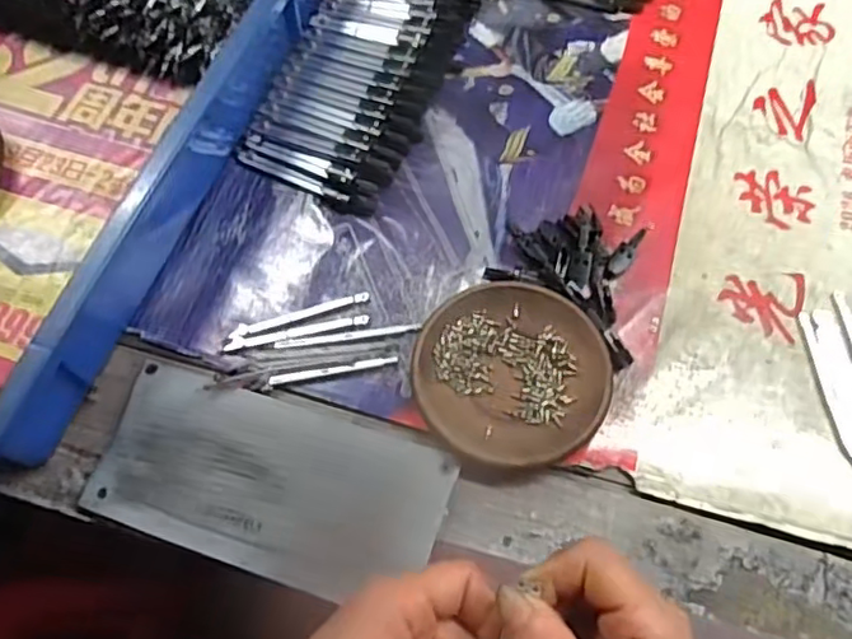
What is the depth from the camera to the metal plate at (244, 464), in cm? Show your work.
Edges: (116, 428), (434, 544)
Real span across the line of sight ≈ 19.4 cm
Apparent span = √((434 - 116)² + (544 - 428)²) = 338 px
Focal length ≈ 710 px
Distance = focal length · real span / apparent span = 710 · 19.4 / 338 = 40.8 cm
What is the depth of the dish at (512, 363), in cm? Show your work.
Edges: (410, 375), (615, 375)
Real span across the line of sight ≈ 12.4 cm
Apparent span = 615 - 410 = 205 px
Distance = focal length · real span / apparent span = 710 · 12.4 / 205 = 42.9 cm
